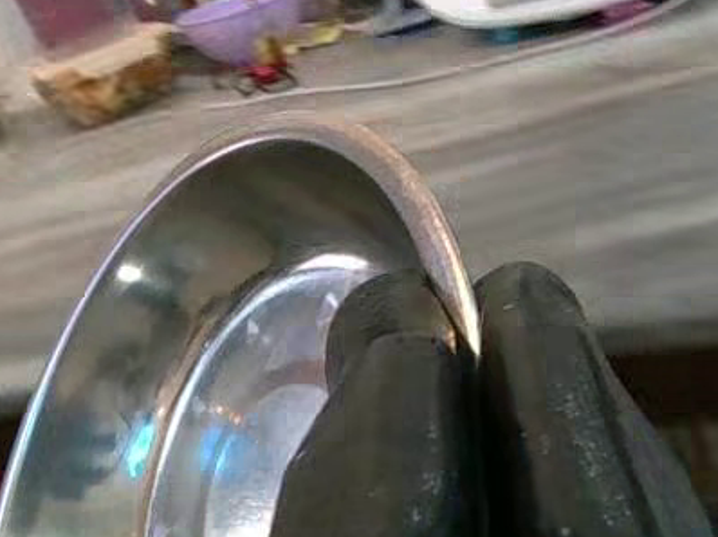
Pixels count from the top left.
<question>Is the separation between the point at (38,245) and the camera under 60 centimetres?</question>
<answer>yes</answer>
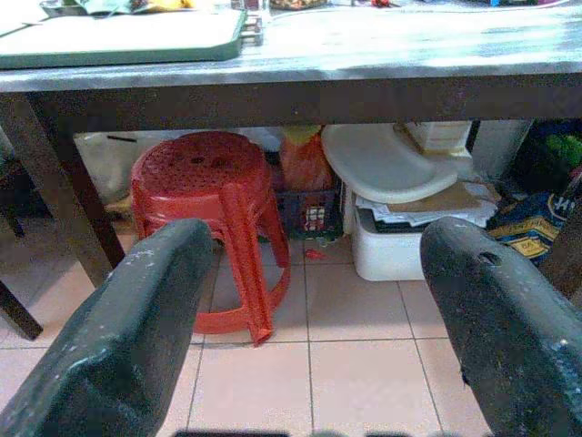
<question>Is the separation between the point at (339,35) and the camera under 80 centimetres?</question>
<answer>yes</answer>
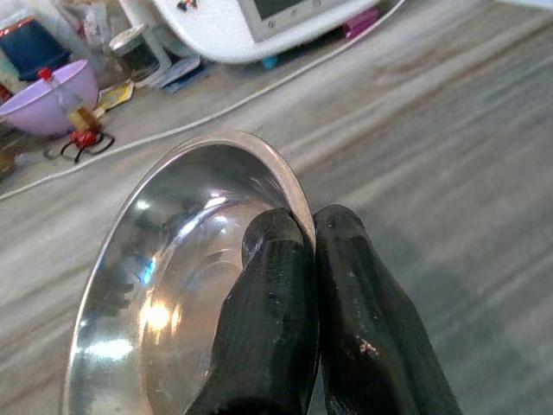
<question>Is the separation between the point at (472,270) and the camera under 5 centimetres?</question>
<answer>no</answer>
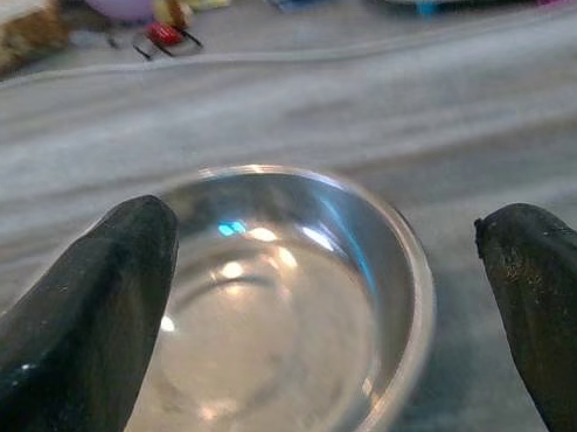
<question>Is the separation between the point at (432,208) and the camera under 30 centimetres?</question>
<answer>yes</answer>
